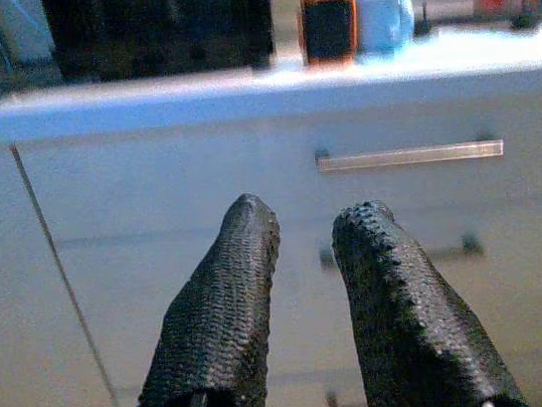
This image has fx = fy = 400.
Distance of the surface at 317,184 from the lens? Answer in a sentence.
The surface at 317,184 lies at roughly 16.2 inches from the camera.
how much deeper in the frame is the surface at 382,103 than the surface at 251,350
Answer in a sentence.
In this image, the surface at 382,103 is behind the surface at 251,350 by roughly 12.4 inches.
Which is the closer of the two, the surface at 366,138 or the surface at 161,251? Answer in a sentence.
The nearer to the camera, of the surface at 366,138 and the surface at 161,251, is the surface at 366,138.
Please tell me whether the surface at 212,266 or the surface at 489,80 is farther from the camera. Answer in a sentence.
Ranking the surface at 212,266 and the surface at 489,80 by depth, the farther comes out as the surface at 489,80.
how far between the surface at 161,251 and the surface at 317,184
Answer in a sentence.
As the crow flies, the surface at 161,251 to the surface at 317,184 is 7.5 inches.
